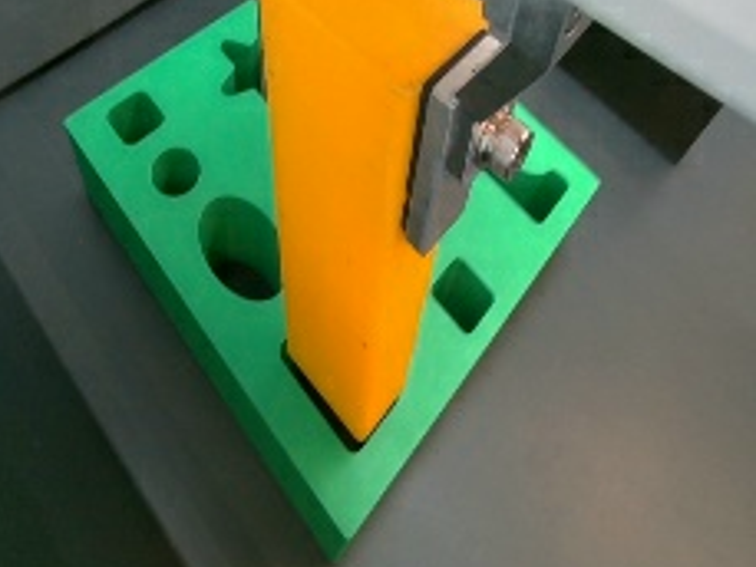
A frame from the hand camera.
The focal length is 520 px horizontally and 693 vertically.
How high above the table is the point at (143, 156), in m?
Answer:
Approximately 0.048 meters
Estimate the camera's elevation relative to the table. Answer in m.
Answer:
Approximately 0.275 meters
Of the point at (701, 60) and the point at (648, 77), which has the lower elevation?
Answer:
The point at (648, 77)
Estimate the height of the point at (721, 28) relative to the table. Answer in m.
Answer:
Approximately 0.241 meters
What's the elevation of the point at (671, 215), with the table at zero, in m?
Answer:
Approximately 0.000 meters
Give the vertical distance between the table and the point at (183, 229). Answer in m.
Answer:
Approximately 0.049 meters
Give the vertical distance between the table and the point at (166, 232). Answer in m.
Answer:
Approximately 0.048 meters
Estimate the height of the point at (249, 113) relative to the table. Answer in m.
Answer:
Approximately 0.049 meters
